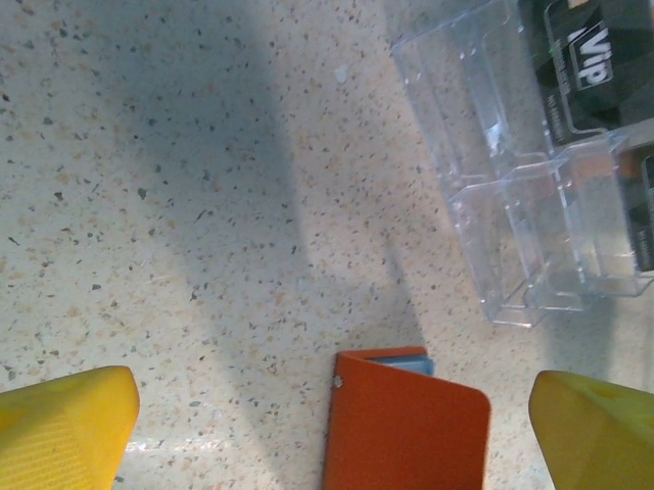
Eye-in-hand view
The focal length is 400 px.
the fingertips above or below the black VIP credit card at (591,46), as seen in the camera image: below
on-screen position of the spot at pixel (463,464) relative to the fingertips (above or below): below
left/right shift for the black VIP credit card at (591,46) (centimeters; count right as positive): +13.5
